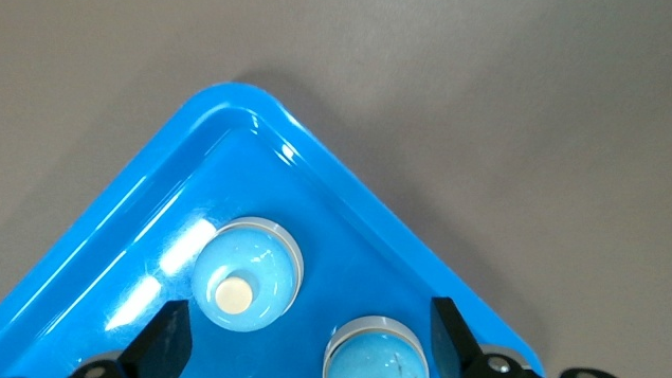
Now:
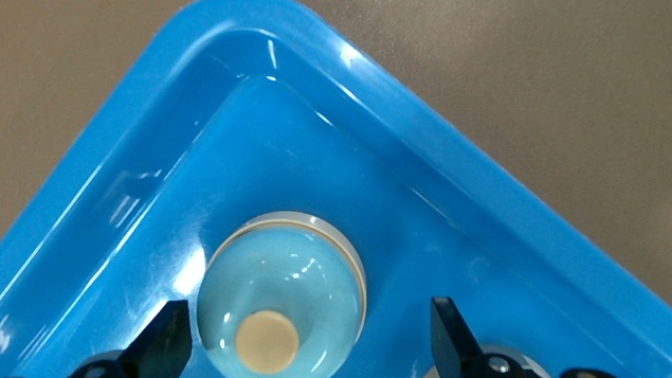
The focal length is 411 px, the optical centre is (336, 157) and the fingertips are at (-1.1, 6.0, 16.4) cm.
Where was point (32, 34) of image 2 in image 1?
[96, 83]
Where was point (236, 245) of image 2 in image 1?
[222, 236]
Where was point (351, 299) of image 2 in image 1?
[289, 276]
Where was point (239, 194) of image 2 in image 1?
[227, 203]
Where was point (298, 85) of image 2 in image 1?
[270, 140]
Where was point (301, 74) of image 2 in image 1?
[272, 136]
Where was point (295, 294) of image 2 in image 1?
[254, 270]
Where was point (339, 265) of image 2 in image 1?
[284, 255]
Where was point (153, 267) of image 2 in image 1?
[166, 245]
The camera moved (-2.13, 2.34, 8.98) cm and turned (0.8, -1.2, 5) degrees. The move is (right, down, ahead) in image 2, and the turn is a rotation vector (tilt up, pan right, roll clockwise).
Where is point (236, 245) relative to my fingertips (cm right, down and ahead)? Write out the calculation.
Same point in image 1: (222, 236)
Lens distortion: small
Corrected for the turn = (222, 236) rotated by (-0.8, 1.2, -5) degrees = (238, 251)
Disparity in y = 251 - 245 = 6 px, too small to triangulate
Estimated depth: about 14.4 cm
Right of the camera = (x - centre x) * depth / focal length = (236 - 336) * 14.4 / 411 = -3.5 cm
Down from the camera = (y - centre y) * depth / focal length = (245 - 157) * 14.4 / 411 = 3.1 cm
Offset = (right, down, depth) - fingertips = (-3.5, 3.1, 14.4) - (-1.1, 6.0, 16.4) = (-2.4, -2.9, -2.0) cm
Between the fingers? no
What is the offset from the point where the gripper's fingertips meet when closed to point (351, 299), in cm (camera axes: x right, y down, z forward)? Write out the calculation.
Same point in image 1: (289, 276)
Lens distortion: small
Corrected for the turn = (289, 276) rotated by (-0.8, 1.2, -5) degrees = (308, 285)
Disparity in x = 308 - 351 = -43 px
Pixels from centre = 308 - 336 = -28 px
Depth = (focal length * move right - pixels from centre * move ahead) / disparity = (411 * (-2.13) - (-28) * 8.98) / (-43) = (-875.43 - (-251.44)) / (-43) = -623.99 / (-43) = 14.5 cm
Right of the camera = (x - centre x) * depth / focal length = (351 - 336) * 14.5 / 411 = 0.5 cm
Down from the camera = (y - centre y) * depth / focal length = (299 - 157) * 14.5 / 411 = 5.0 cm
Offset = (right, down, depth) - fingertips = (0.5, 5.0, 14.5) - (-1.1, 6.0, 16.4) = (1.6, -1.0, -1.9) cm
Between the fingers? maybe
